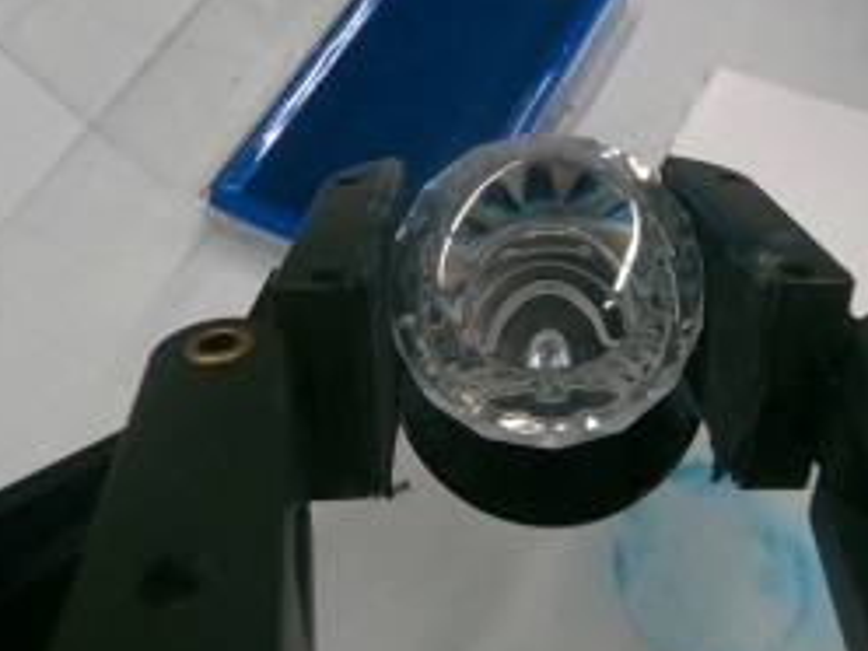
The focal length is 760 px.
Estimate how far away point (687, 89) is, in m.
0.250
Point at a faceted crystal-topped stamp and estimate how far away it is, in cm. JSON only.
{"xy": [547, 288], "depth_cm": 9.6}
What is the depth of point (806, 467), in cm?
8.7
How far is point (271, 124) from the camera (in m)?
0.244
